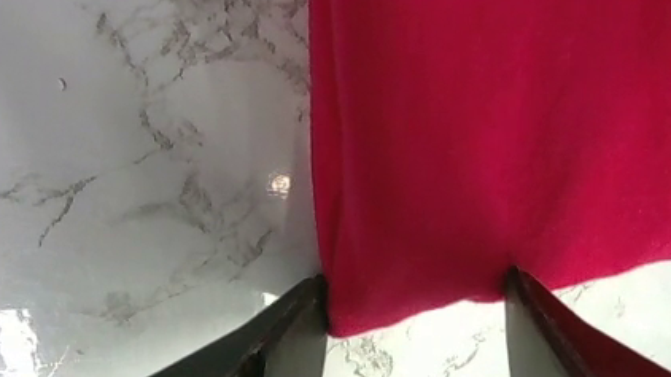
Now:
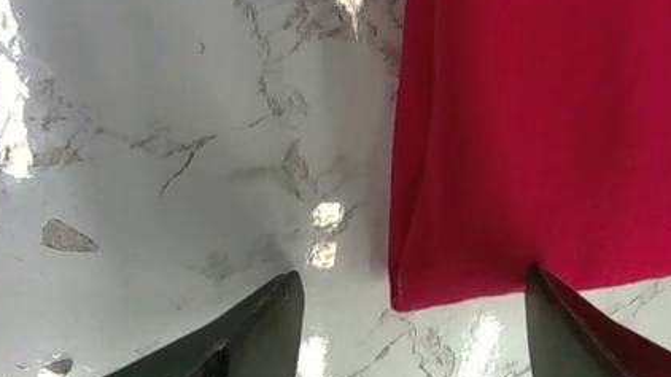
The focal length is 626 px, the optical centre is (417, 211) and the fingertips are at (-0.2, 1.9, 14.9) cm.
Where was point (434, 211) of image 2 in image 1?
[355, 240]
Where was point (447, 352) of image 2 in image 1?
[383, 356]
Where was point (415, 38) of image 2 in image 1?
[322, 53]
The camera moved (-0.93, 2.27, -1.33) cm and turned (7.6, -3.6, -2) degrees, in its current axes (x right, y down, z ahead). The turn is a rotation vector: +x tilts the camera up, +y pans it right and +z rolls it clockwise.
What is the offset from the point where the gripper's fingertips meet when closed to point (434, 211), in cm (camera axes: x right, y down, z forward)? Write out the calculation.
Match in image 1: (355, 240)
Lens distortion: small
Corrected for the turn = (355, 240) rotated by (-7.6, 3.6, 2) degrees = (392, 322)
Parallax in y = 322 - 211 = 111 px
Pixels from centre = 322 - 211 = 111 px
Depth = (focal length × move down - pixels from centre × move ahead) / parallax = (626 × 2.27 - 111 × (-1.33)) / 111 = (1421.02 - (-147.63)) / 111 = 1568.65 / 111 = 14.1 cm
Right of the camera = (x - centre x) × depth / focal length = (434 - 417) × 14.1 / 626 = 0.4 cm
Down from the camera = (y - centre y) × depth / focal length = (211 - 211) × 14.1 / 626 = 0.0 cm
Offset = (right, down, depth) - fingertips = (0.4, 0.0, 14.1) - (-0.2, 1.9, 14.9) = (0.6, -1.9, -0.8) cm
Is that point where the fingertips would close? no
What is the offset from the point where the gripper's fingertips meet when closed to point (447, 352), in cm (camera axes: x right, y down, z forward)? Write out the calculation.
Match in image 1: (383, 356)
Lens distortion: small
Corrected for the turn = (383, 356) rotated by (-7.6, 3.6, 2) degrees = (415, 446)
Parallax in y = 446 - 352 = 94 px
Pixels from centre = 446 - 211 = 235 px
Depth = (focal length × move down - pixels from centre × move ahead) / parallax = (626 × 2.27 - 235 × (-1.33)) / 94 = (1421.02 - (-312.55)) / 94 = 1733.57 / 94 = 18.4 cm
Right of the camera = (x - centre x) × depth / focal length = (447 - 417) × 18.4 / 626 = 0.9 cm
Down from the camera = (y - centre y) × depth / focal length = (352 - 211) × 18.4 / 626 = 4.1 cm
Offset = (right, down, depth) - fingertips = (0.9, 4.1, 18.4) - (-0.2, 1.9, 14.9) = (1.1, 2.2, 3.5) cm
Is that point where the fingertips would close? no
